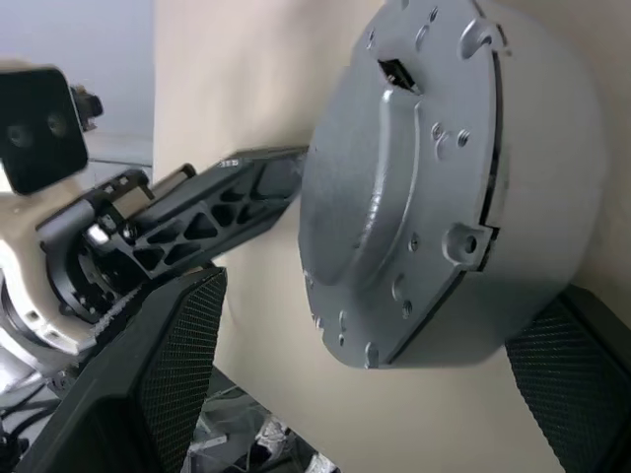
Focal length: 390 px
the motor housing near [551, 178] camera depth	6.1 cm
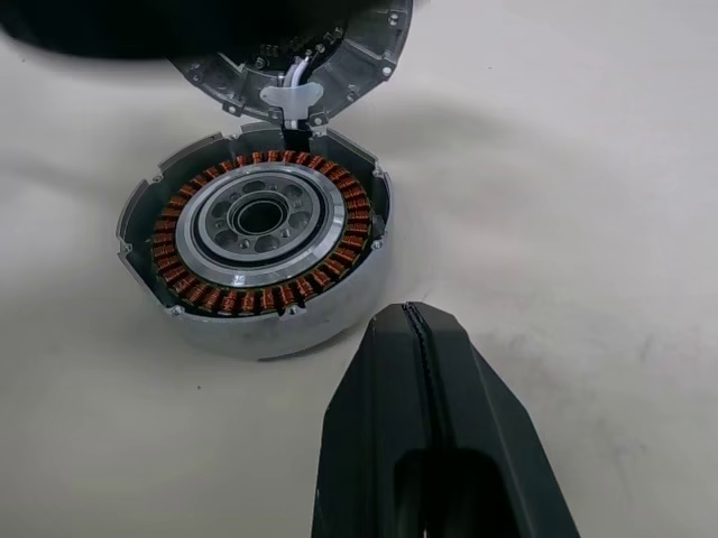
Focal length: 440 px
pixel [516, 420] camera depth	6.5 cm
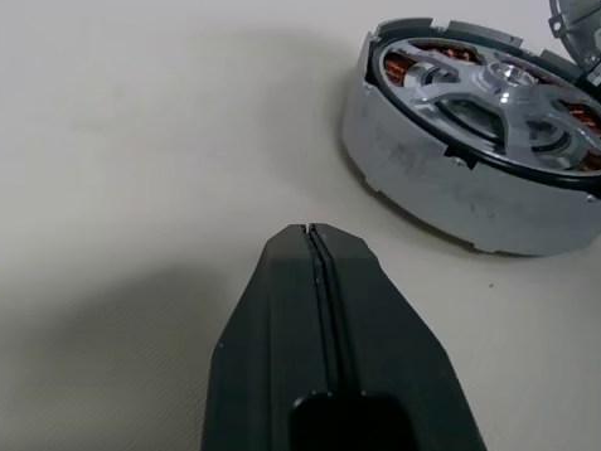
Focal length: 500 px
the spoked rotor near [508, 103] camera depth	15.5 cm
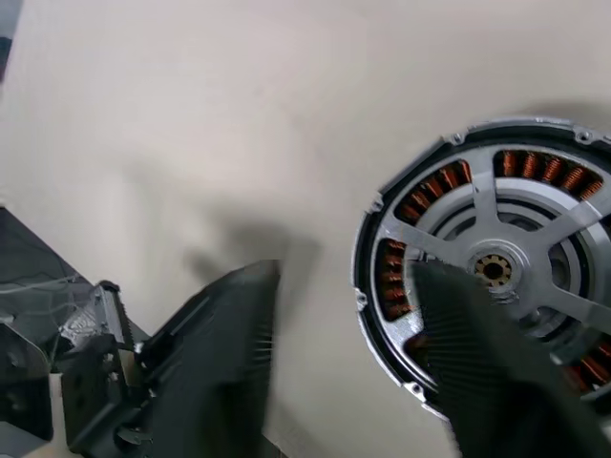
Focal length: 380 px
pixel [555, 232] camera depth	10.1 cm
